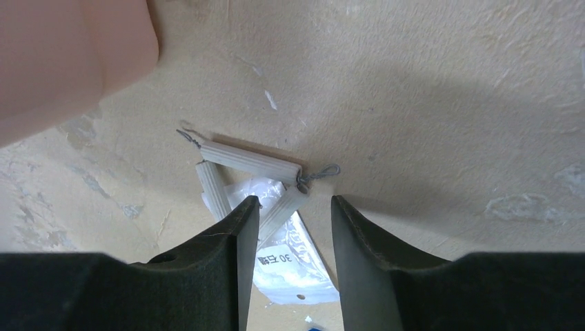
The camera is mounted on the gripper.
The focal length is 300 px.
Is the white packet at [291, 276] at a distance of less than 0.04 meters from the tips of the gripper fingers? No
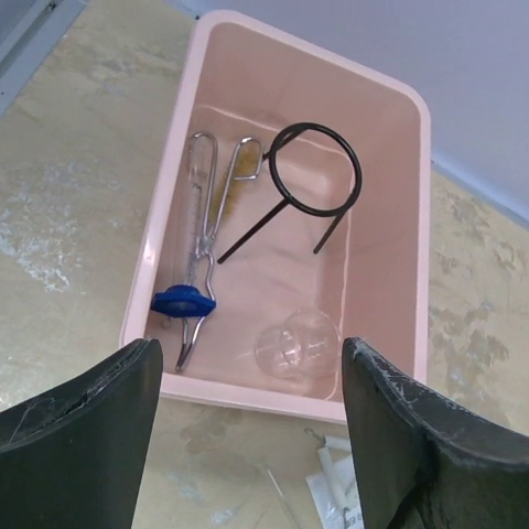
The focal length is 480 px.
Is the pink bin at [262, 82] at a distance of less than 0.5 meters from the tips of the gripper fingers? Yes
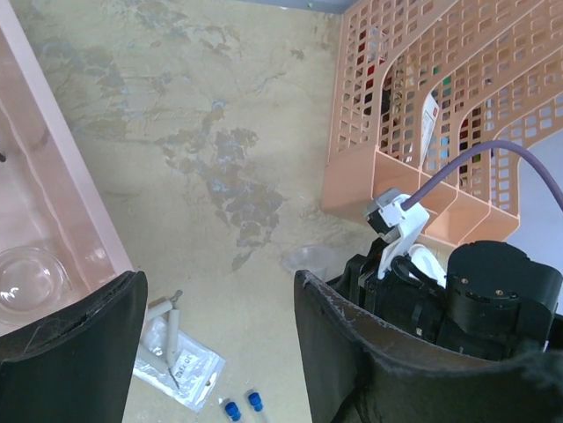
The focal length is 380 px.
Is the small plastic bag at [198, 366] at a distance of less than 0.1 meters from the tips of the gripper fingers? No
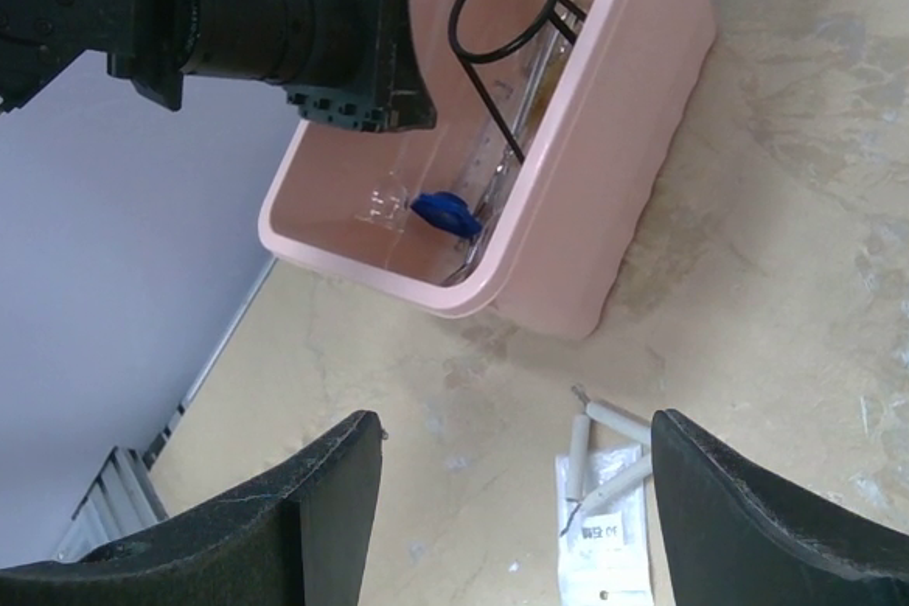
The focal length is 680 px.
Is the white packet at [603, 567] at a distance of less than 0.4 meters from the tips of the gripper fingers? Yes
